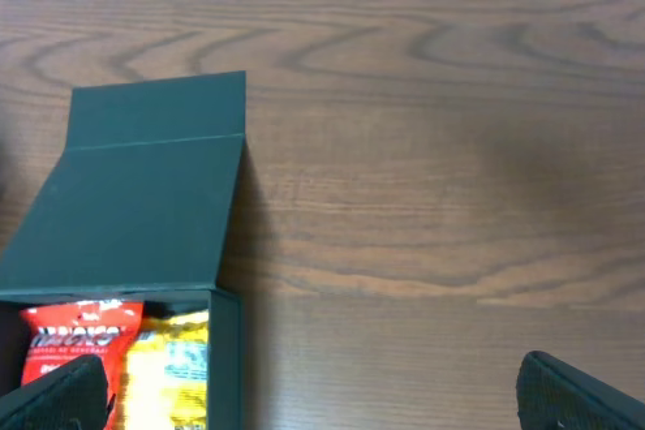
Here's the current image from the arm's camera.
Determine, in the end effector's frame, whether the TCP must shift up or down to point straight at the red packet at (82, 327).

Down.

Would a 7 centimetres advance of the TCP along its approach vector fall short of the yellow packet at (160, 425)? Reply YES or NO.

YES.

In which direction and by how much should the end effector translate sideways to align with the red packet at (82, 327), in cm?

19.8 centimetres left.

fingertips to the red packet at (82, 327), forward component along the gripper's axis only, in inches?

9.0 inches.

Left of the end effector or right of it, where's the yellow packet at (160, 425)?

Left.

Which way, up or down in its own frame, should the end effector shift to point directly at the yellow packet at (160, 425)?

Down.

